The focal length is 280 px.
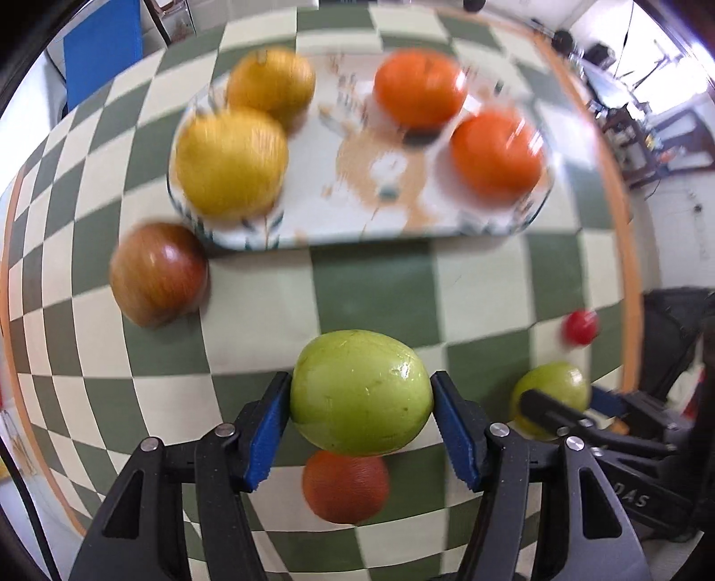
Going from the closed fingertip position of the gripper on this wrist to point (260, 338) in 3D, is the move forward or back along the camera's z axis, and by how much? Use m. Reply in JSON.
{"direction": "forward", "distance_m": 0.041}

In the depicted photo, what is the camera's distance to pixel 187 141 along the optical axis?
0.10 metres

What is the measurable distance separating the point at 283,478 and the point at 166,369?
0.12m

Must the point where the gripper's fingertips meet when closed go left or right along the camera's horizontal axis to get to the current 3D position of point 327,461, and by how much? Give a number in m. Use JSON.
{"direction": "left", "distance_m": 0.018}

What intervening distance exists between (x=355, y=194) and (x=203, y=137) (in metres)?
0.10

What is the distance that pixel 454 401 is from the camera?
9.2 cm

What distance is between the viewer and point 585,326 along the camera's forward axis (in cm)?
17.4

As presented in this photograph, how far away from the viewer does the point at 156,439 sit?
0.06 meters

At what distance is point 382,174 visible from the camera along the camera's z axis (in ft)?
0.56

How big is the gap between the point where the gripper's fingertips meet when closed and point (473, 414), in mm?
61

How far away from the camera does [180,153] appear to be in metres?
0.10

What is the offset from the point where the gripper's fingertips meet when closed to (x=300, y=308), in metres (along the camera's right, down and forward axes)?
(-0.038, -0.032, 0.044)

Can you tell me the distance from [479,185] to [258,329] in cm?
16.9

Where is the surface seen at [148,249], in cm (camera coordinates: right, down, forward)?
(-11.0, -2.9, 10.9)

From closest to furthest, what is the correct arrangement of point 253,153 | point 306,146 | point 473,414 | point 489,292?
point 473,414 < point 253,153 < point 306,146 < point 489,292

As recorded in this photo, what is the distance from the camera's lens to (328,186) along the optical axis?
0.17 m

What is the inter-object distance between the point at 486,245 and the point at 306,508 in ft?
0.83

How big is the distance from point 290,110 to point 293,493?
0.893ft

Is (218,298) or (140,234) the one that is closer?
(140,234)

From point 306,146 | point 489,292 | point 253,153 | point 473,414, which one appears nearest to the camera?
point 473,414

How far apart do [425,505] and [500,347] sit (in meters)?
0.15

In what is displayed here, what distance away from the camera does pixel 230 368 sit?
0.558ft

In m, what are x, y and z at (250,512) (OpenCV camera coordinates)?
(-0.095, 0.180, 0.172)

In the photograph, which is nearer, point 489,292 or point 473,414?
point 473,414

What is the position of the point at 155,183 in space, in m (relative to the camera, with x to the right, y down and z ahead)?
(-0.165, -0.097, 0.159)

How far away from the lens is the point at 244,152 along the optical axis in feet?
0.34

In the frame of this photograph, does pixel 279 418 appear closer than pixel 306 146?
Yes
